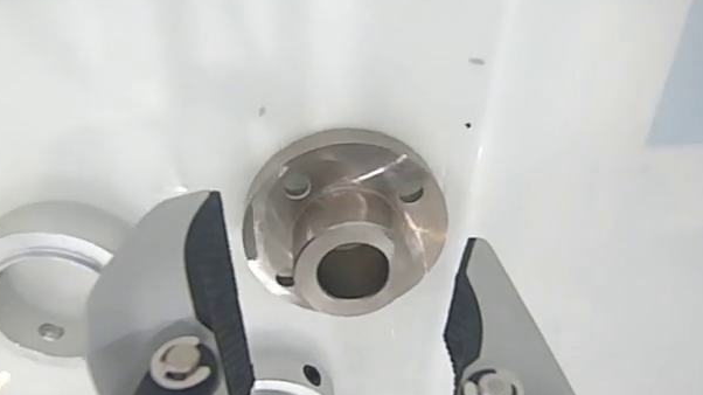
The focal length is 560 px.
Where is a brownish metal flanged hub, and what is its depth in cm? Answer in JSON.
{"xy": [346, 231], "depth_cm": 13.0}
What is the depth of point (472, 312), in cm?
11.0
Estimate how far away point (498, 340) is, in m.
0.101
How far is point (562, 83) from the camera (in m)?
0.142
